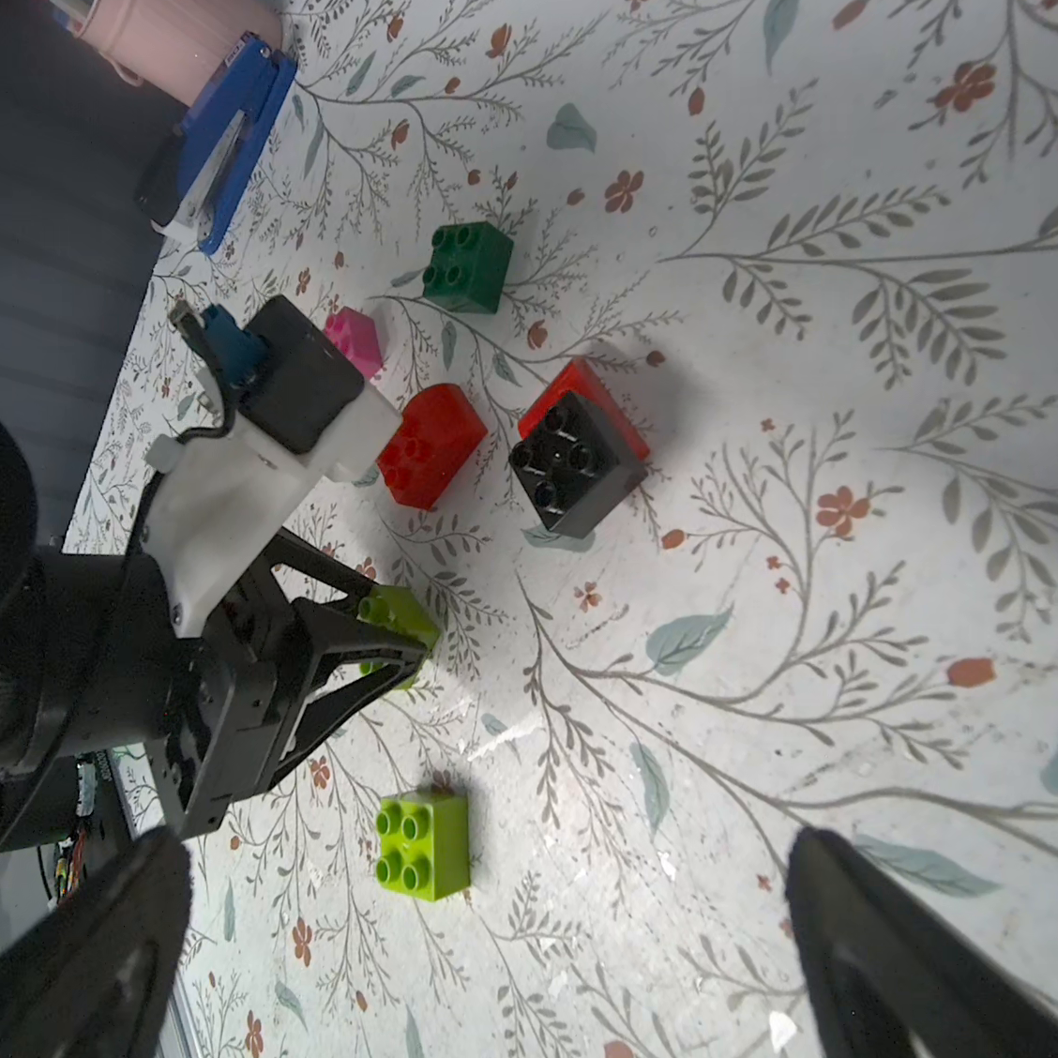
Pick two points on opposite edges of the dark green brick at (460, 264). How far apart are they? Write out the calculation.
Real span ≈ 3.5 cm
Edge pixels: (430, 257), (505, 276)
Span in the image = √((505 − 430)² + (276 − 257)²) = 77 px
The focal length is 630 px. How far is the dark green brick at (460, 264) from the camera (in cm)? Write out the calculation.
Distance = focal length × real span / span in the image = 630 × 3.5 / 77 = 28.6 cm
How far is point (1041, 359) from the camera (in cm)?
15.6
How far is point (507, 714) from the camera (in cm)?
24.9
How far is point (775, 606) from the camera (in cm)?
18.9
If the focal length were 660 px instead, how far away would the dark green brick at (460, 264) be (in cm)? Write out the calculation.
Distance = focal length × real span / span in the image = 660 × 3.5 / 77 = 30.0 cm
